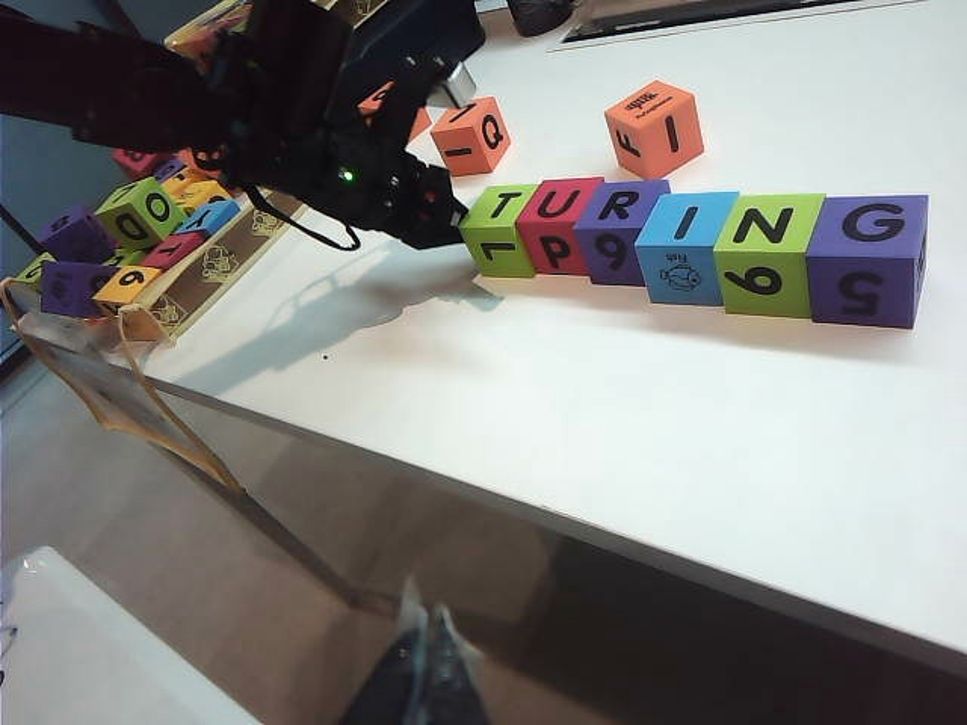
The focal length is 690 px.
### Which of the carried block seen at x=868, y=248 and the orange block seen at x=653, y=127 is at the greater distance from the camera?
The orange block

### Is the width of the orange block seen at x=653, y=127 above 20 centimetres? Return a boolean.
False

